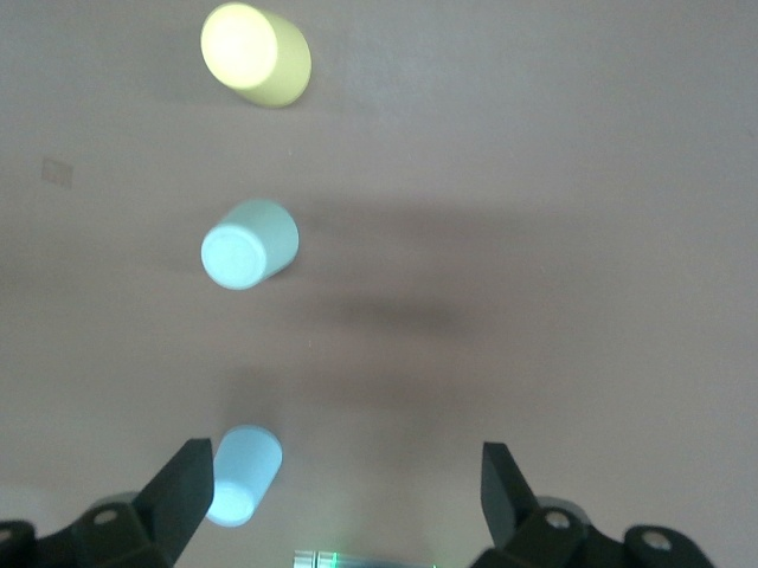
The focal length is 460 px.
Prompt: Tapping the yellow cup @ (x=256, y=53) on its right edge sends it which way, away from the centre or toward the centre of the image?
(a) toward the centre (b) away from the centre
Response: (b)

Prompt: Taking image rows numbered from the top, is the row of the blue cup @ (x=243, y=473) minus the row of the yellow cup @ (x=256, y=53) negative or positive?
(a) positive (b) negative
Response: (a)

